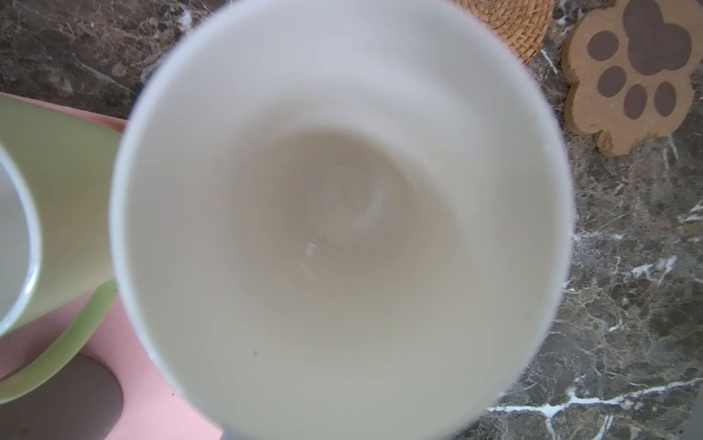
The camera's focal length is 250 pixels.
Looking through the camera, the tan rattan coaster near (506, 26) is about 17.9 cm away.
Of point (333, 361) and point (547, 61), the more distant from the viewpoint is point (547, 61).
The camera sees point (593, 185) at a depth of 20.9 cm.
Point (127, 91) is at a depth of 16.6 cm.
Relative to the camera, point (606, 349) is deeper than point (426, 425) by 18.2 cm.
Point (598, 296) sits 22.5 cm from the camera.
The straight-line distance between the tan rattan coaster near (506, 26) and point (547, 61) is 4.5 cm.
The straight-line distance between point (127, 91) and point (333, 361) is 21.0 cm.
